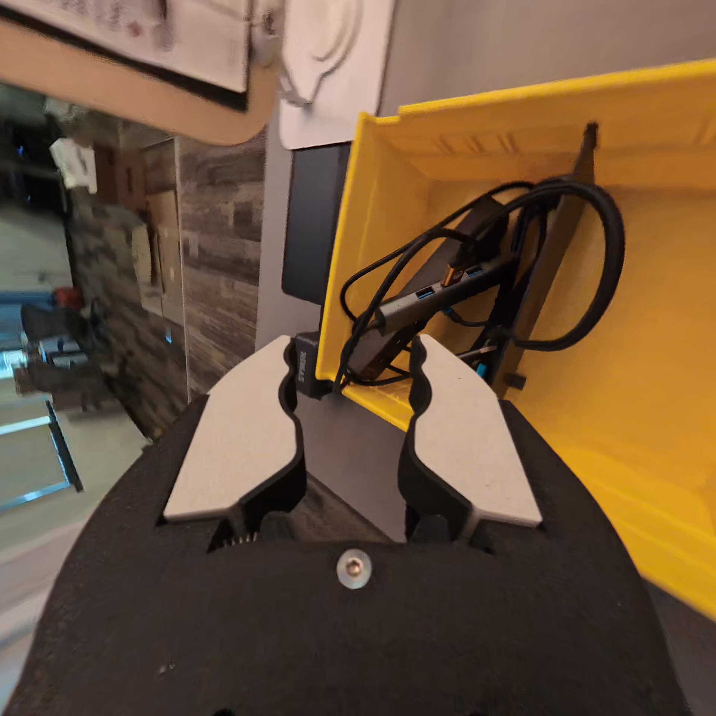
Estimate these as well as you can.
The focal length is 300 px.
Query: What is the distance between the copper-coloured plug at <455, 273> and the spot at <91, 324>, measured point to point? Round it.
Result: about 5.89 metres
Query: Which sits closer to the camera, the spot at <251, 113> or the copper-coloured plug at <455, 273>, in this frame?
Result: the copper-coloured plug at <455, 273>
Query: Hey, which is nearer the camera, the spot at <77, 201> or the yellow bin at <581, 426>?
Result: the yellow bin at <581, 426>
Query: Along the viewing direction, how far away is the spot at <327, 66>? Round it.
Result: about 0.34 metres
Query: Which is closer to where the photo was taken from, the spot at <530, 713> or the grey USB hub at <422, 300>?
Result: the spot at <530, 713>
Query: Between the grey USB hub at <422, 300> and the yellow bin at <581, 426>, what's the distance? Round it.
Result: about 0.17 metres
